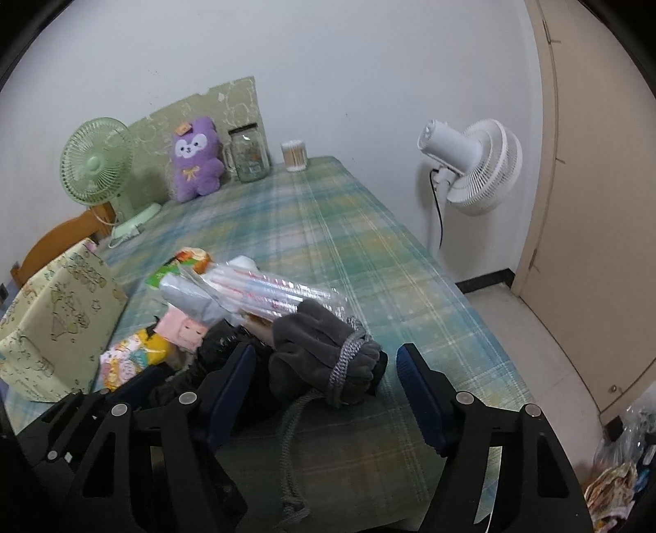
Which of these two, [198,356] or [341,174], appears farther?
[341,174]

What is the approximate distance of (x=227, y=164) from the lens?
58.6 cm

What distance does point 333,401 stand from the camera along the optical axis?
0.114 meters

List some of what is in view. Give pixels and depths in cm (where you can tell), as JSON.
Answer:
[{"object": "grey drawstring pouch", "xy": [323, 356], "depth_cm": 11.2}, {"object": "bench", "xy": [329, 229], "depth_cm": 28.9}, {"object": "pouch cord", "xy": [287, 443]}]

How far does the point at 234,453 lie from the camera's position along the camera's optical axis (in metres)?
0.111

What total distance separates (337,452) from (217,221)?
378 millimetres

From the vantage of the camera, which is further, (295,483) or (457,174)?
(457,174)

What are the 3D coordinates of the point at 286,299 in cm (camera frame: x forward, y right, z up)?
(16.1, -2.5, -1.1)

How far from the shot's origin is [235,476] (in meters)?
0.100

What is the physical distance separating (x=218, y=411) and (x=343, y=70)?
0.742m

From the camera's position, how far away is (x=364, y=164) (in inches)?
26.45

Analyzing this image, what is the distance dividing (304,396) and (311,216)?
0.255 meters

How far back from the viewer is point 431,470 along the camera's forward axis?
0.091 m

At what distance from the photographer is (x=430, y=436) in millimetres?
67

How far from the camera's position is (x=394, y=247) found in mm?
240

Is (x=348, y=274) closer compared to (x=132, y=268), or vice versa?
(x=348, y=274)

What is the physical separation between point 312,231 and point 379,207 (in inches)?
3.93

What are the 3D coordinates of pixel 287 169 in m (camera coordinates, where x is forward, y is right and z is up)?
(0.555, -0.092, 0.270)
